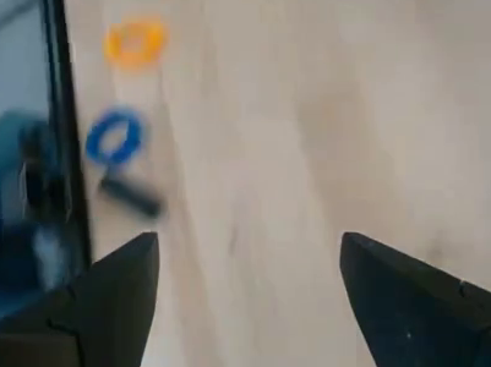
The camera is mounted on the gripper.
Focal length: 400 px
Laying a cloth over one half of the frame, left or right, which half leaves the black clip covered?
Answer: left
Treated as a south-up map, would the blue coil at pixel (115, 138) lie to the south of the orange coil at pixel (134, 42)?
Answer: no
